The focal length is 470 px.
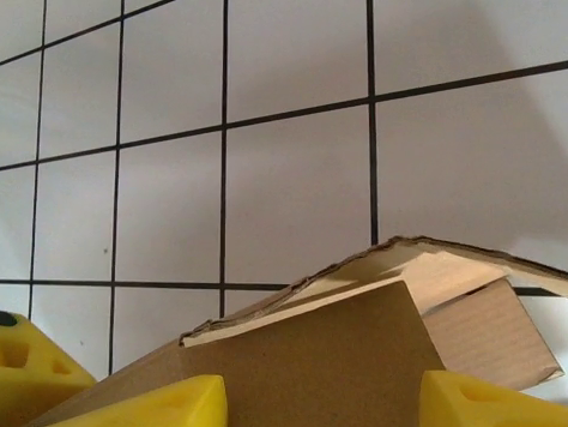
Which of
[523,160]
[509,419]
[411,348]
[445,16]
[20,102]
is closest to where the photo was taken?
[509,419]

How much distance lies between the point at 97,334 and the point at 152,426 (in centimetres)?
30.5

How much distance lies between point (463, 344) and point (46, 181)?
0.346 meters

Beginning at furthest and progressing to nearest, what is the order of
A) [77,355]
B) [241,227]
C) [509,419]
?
[77,355]
[241,227]
[509,419]

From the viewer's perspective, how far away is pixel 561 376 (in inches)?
7.57

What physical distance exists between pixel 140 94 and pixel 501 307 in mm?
278

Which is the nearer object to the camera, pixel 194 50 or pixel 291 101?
pixel 291 101

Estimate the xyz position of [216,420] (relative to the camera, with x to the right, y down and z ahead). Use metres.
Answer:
(-0.012, 0.038, 0.087)

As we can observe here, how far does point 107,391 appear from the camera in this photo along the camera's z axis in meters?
0.118

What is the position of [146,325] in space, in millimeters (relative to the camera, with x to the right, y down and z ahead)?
(-92, 76, 323)

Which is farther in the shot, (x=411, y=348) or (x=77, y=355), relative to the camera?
(x=77, y=355)

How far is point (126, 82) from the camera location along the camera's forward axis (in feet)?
1.176

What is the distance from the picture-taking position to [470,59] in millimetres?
226

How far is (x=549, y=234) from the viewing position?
20.0 centimetres

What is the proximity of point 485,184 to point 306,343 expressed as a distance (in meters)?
0.149

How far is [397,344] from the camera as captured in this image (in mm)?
105

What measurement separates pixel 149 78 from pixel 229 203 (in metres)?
0.120

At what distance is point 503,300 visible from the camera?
0.663 feet

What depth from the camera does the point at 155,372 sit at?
0.111 meters

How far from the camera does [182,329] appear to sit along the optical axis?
1.003 ft

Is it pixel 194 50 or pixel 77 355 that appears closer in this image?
pixel 194 50

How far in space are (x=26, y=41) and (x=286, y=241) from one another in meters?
0.328

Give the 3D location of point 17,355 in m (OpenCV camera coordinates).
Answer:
(-0.081, 0.044, 0.148)
